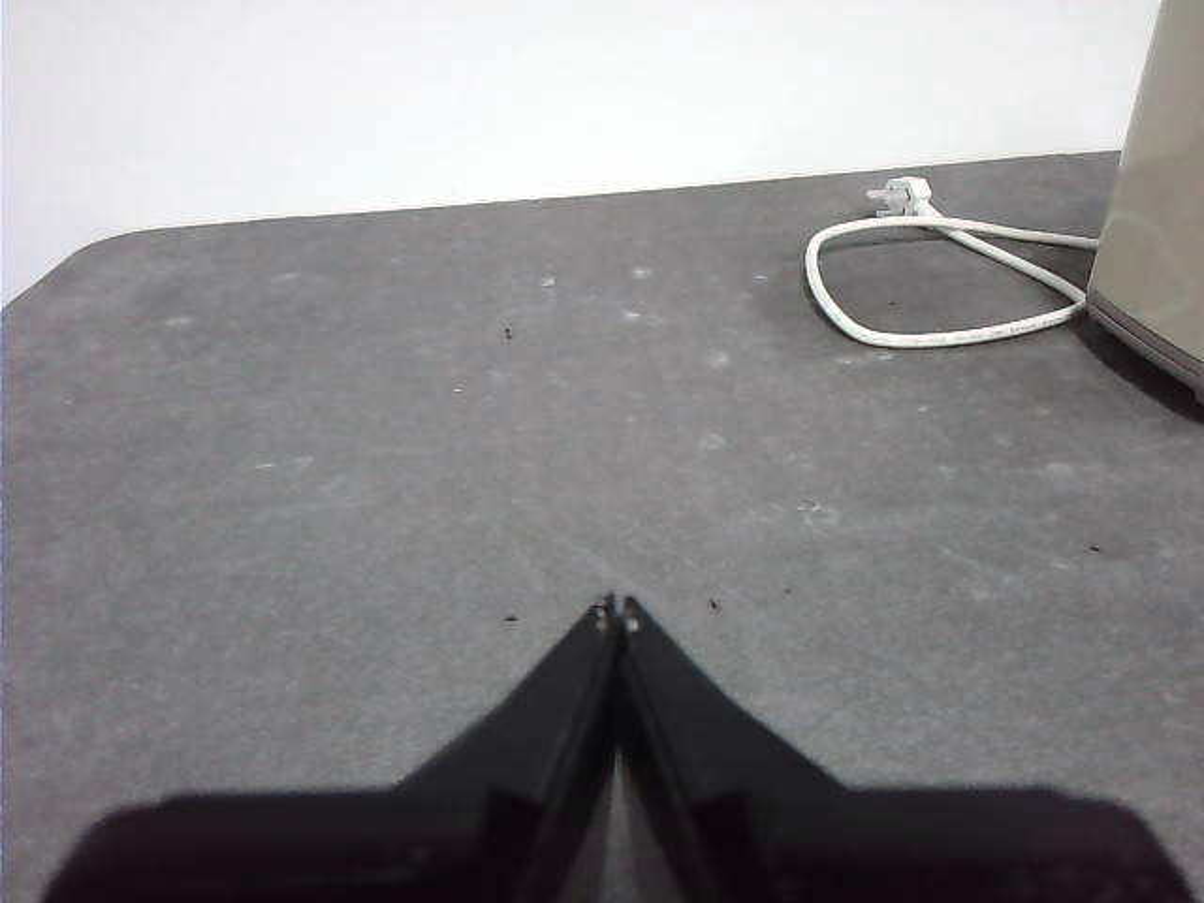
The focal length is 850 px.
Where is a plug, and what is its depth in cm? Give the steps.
Pixel: (905, 196)
Endpoints: (868, 196), (930, 196)
Size in the image = 930 - 868 = 62 px
True size ≈ 4.4 cm
Distance from the camera = focal length * true size / size in the image = 850 * 4.4 / 62 = 60.3 cm
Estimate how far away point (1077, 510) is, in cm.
34.3
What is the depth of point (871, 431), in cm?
40.1
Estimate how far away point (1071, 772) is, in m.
0.245
